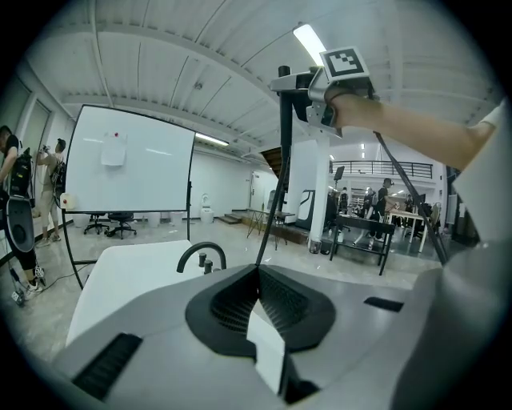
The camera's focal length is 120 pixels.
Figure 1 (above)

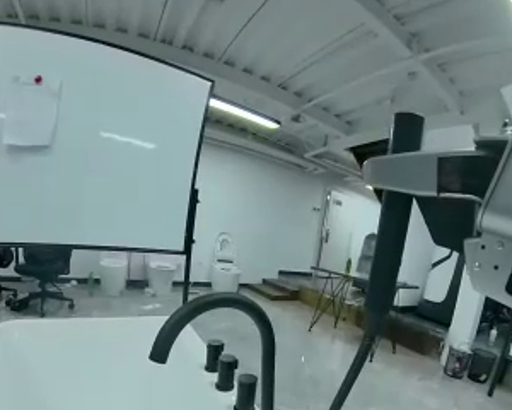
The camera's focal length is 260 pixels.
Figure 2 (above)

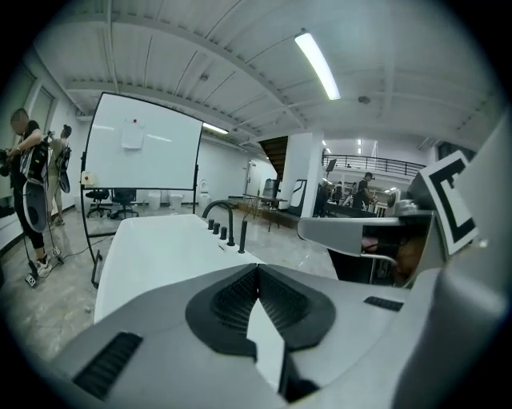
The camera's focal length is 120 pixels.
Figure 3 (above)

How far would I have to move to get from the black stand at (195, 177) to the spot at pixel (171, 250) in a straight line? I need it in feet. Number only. 3.4
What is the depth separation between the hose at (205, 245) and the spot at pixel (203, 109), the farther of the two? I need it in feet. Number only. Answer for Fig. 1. 5.8
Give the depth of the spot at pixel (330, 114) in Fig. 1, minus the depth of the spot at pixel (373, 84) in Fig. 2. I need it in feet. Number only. -8.8
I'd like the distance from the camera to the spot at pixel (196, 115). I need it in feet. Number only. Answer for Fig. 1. 7.8
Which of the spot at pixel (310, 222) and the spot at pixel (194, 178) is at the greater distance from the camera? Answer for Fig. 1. spot at pixel (194, 178)
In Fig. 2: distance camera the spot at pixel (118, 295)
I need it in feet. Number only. 10.8
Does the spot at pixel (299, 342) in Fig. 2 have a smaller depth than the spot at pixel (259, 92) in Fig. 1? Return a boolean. false
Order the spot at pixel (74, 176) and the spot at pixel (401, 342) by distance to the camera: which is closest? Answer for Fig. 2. spot at pixel (74, 176)
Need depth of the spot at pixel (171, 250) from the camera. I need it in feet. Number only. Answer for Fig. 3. 2.1
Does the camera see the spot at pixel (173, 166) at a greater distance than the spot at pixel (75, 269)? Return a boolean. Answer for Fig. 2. false
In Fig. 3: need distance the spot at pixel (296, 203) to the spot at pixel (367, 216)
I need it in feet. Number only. 6.4
